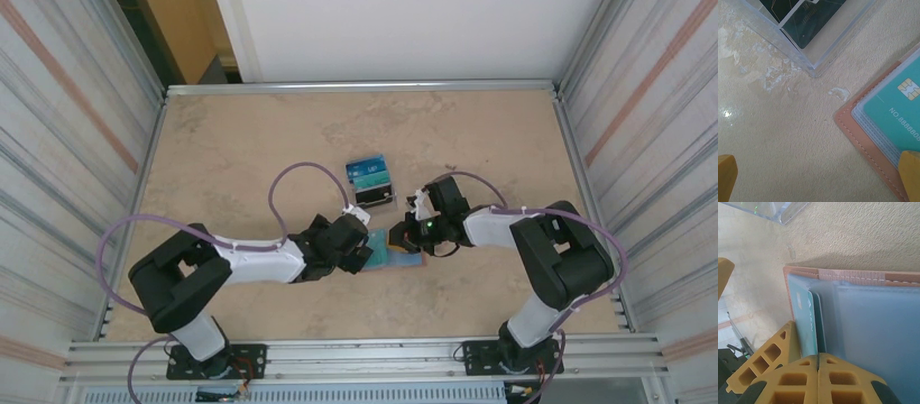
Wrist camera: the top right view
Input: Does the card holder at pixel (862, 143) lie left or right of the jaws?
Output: Right
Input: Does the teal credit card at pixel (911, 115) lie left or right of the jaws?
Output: Right
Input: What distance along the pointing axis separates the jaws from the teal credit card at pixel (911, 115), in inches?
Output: Around 0.4 in
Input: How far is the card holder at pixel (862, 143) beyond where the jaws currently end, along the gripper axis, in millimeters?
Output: Around 15 mm
